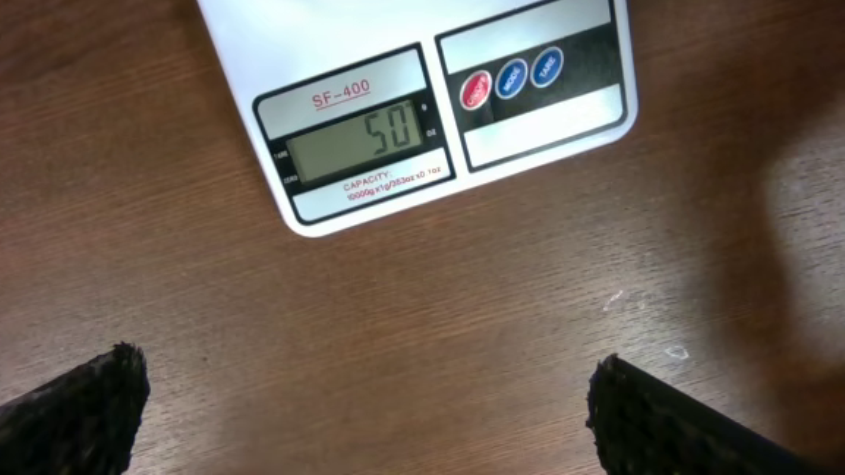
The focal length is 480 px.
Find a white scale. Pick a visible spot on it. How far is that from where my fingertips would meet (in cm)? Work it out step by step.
Where the fingertips would meet: pixel (372, 380), depth ≈ 9.5 cm
White scale: pixel (426, 63), depth ≈ 18.1 cm
Forward = object depth − fingertip depth = 18.1 − 9.5 = 8.6 cm
Right of the fingertips ≈ 2.0 cm
Down from the fingertips ≈ -9.0 cm
Distance = √(forward² + right² + down²) = √(8.6² + 2.0² + (-9.0)²) = 12.6 cm
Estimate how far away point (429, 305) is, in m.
0.23
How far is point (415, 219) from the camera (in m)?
0.21
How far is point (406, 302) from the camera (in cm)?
22.4
